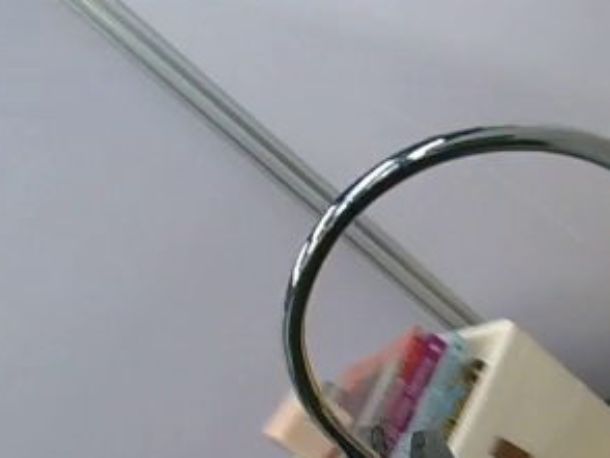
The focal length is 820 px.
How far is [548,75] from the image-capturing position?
71.6cm

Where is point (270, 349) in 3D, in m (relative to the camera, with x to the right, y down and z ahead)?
(-0.037, 0.134, 0.904)

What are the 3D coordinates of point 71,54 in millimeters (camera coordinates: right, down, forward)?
(-247, -183, 945)

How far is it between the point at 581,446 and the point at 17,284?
0.569 metres

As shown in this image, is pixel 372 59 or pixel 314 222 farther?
pixel 314 222

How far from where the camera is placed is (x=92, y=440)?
0.794 meters

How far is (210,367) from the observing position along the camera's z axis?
34.20 inches

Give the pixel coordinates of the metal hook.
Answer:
[509,137]

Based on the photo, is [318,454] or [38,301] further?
[38,301]

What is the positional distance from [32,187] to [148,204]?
115 millimetres

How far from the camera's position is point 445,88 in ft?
2.586

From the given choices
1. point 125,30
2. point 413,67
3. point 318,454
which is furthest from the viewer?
point 125,30

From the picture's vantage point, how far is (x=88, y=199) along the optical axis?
2.914 feet

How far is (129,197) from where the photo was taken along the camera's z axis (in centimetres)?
90.8

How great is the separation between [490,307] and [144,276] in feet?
1.354

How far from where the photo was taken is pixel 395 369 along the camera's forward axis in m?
0.751

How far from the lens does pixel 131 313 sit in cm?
85.9

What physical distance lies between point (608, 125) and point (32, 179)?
1.861 feet
